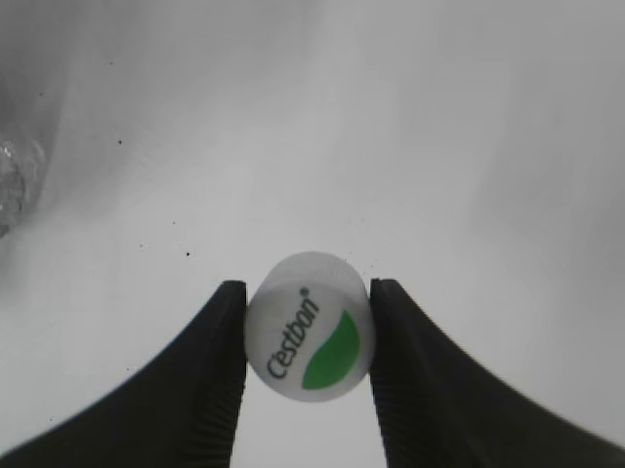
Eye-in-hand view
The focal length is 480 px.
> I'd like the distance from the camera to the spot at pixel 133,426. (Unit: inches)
about 2.5 in
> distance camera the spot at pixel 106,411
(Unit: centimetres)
about 6.8 cm
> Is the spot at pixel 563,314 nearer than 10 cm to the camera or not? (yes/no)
no
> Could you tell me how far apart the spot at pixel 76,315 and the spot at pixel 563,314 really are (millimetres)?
about 211 mm
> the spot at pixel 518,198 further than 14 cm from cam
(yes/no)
yes
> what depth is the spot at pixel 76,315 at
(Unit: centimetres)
about 22.4 cm
